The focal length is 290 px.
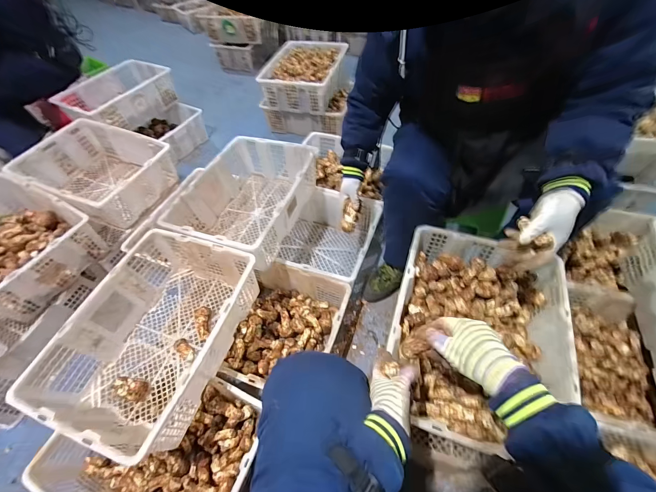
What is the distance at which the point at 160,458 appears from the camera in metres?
0.72

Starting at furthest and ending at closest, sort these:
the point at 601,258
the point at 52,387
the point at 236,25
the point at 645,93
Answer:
the point at 236,25, the point at 601,258, the point at 52,387, the point at 645,93

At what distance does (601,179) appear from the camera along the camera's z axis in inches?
20.73

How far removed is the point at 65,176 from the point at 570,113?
69.53 inches

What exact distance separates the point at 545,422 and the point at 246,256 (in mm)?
654

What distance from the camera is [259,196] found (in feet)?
3.76

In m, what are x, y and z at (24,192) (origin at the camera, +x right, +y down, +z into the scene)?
(-1.073, -0.191, 1.019)

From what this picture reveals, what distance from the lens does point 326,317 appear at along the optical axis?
3.195 ft

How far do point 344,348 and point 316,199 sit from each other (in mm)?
597

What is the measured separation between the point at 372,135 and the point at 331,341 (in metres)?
0.62

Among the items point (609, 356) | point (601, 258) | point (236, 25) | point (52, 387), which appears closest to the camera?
point (52, 387)

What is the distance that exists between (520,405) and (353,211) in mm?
675

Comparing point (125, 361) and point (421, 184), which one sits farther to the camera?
point (125, 361)

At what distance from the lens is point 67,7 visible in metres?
1.76

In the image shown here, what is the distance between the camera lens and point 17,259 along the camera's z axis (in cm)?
93.6

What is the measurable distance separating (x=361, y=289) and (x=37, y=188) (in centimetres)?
118.1

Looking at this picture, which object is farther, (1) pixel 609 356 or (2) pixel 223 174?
(2) pixel 223 174

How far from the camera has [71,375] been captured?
27.95 inches

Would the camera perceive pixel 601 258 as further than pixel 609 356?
Yes

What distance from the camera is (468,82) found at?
24.03 inches

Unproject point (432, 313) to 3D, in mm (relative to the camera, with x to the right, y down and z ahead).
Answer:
(250, 162, 691)

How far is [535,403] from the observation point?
1.110 feet

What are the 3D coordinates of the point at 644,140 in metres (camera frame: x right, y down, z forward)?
(1.119, -0.372, 1.020)
